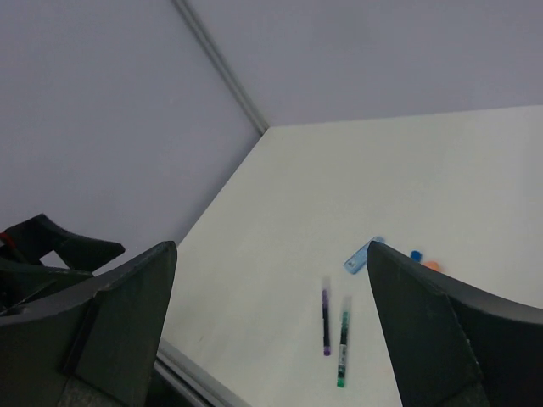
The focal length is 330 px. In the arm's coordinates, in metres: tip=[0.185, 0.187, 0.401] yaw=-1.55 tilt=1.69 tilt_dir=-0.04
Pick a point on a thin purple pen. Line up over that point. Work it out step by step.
Thin purple pen: at (325, 320)
Spot straight below the gripper: below the image
Gap right in the image ~ -0.118 m
Gap up in the image ~ 0.183 m
Image right, in the arm's axes = (cos(yaw), sin(yaw)) = (cos(-1.55), sin(-1.55)) = (0.021, -1.000)
Image up, in the arm's axes = (-sin(yaw), cos(yaw)) = (1.000, 0.021)
Move = gap right * image right + gap up * image up = -0.118 * (0.021, -1.000) + 0.183 * (1.000, 0.021) = (0.181, 0.122) m
Target = tip + move = (0.185, 0.187) + (0.181, 0.122) = (0.366, 0.309) m
Distance to move = sqrt(0.181**2 + 0.122**2) = 0.218 m
Lined up before moving (within 0.02 m)? 0.218 >= 0.02, so no
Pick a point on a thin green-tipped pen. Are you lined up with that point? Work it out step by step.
Thin green-tipped pen: at (343, 341)
Spot straight below the gripper: below the image
Gap right in the image ~ -0.093 m
Gap up in the image ~ 0.141 m
Image right, in the arm's axes = (cos(yaw), sin(yaw)) = (cos(-1.55), sin(-1.55)) = (0.021, -1.000)
Image up, in the arm's axes = (-sin(yaw), cos(yaw)) = (1.000, 0.021)
Move = gap right * image right + gap up * image up = -0.093 * (0.021, -1.000) + 0.141 * (1.000, 0.021) = (0.139, 0.096) m
Target = tip + move = (0.185, 0.187) + (0.139, 0.096) = (0.324, 0.283) m
Distance to move = sqrt(0.139**2 + 0.096**2) = 0.169 m
Lined up (within 0.02 m)? 0.169 >= 0.02, so no
